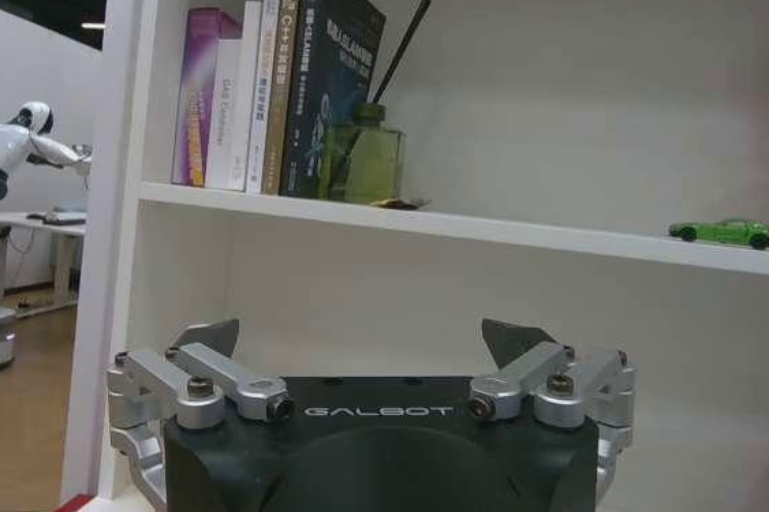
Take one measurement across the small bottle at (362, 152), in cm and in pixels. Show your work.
Real size ≈ 9.2 cm
Opposite edges: (325, 148), (403, 158)
Apparent size = √((403 − 325)² + (158 − 148)²) = 79 px
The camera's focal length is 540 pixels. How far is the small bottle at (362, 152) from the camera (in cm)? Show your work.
Depth = focal length × real size / apparent size = 540 × 9.2 / 79 = 62.9 cm
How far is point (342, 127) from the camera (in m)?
0.625
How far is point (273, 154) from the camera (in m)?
0.578
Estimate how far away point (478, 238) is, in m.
0.476
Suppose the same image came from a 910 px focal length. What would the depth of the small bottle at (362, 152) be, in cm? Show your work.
Depth = focal length × real size / apparent size = 910 × 9.2 / 79 = 106.0 cm
